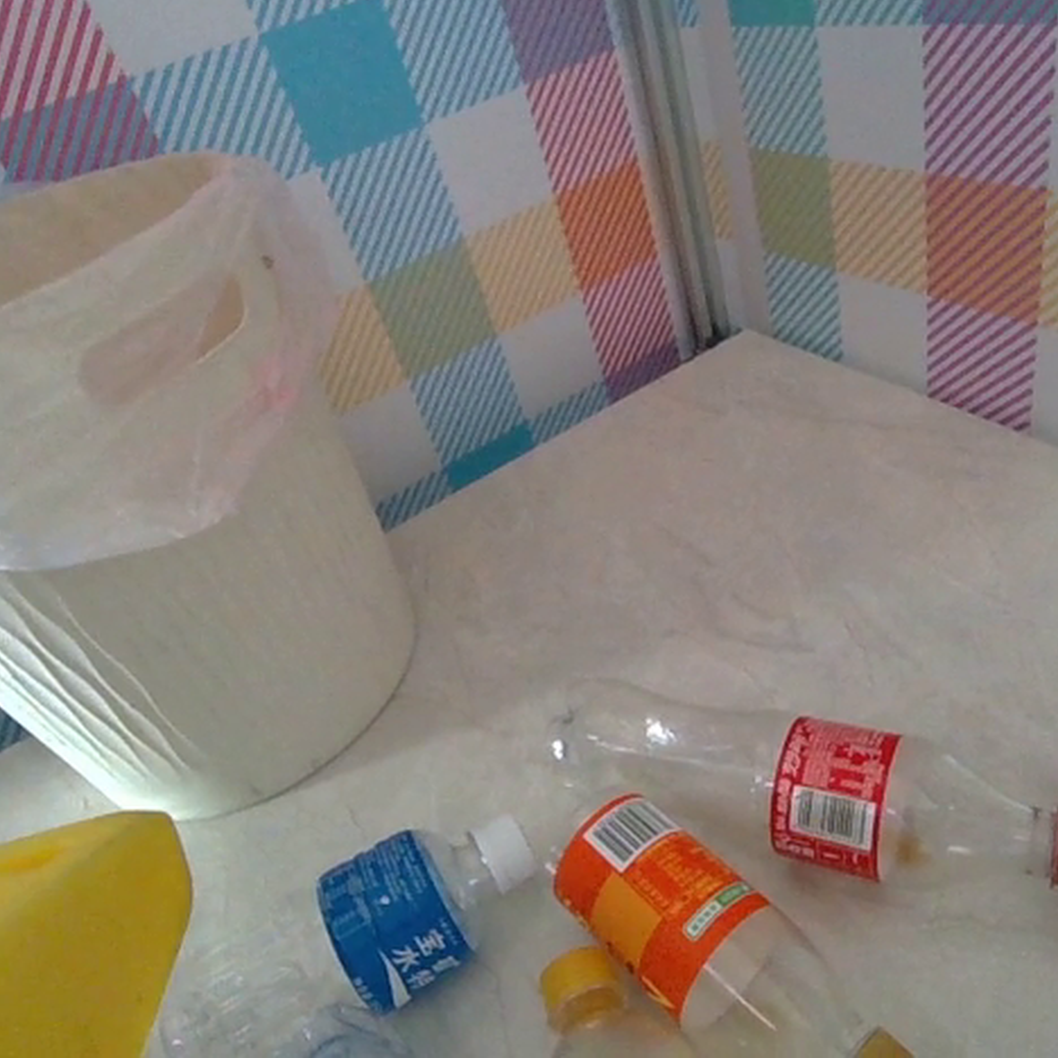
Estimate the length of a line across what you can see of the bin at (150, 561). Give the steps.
True span ≈ 37.4 cm
Opposite edges: (39, 191), (211, 814)
Span in pixels = sqrt((211 - 39)^2 + (814 - 191)^2) = 646 px
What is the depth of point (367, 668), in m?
0.522
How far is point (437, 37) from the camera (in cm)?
63.1
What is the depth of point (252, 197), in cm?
39.8
